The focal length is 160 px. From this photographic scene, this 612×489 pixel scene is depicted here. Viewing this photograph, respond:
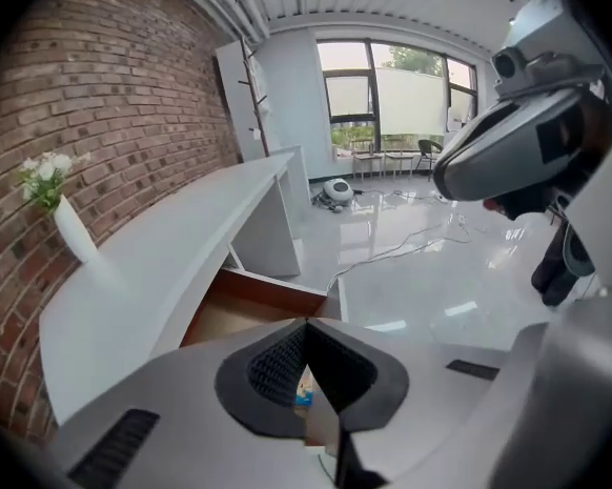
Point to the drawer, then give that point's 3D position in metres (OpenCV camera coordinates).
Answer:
[240,311], at (-0.153, 0.158, 0.341)

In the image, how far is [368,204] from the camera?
1.80 metres

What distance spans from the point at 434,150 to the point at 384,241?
254.7cm

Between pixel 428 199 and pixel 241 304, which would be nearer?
pixel 241 304

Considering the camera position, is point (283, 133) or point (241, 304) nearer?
point (241, 304)

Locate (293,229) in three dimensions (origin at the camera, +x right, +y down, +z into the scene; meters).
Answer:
(-0.096, -0.116, 1.239)

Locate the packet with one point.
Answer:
[302, 394]

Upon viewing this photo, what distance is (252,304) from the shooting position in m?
0.36

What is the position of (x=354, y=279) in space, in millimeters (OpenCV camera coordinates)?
(321, 230, 1006)

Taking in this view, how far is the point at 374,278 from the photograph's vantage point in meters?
0.98

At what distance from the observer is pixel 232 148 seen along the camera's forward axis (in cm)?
134.0

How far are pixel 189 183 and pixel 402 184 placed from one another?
268.1 centimetres

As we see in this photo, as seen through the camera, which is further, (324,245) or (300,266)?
(324,245)

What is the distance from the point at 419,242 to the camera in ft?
3.78

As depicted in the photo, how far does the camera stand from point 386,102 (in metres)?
2.07

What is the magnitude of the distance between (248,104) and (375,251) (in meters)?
1.71

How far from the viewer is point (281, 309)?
378 millimetres

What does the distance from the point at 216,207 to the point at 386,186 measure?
8.257ft

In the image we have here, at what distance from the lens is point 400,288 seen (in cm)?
87.8
